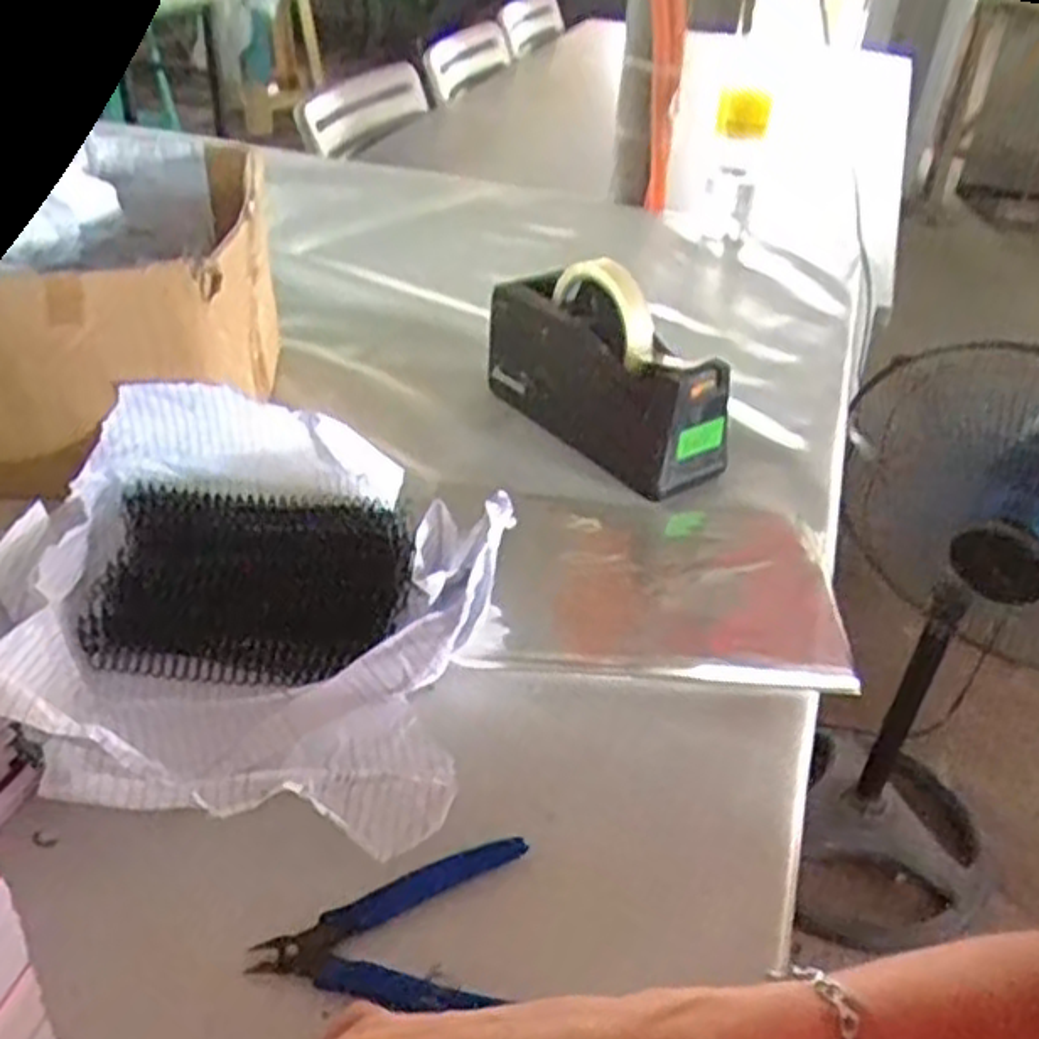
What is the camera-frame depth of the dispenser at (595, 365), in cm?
73.1
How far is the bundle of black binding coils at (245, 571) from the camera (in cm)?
57.9
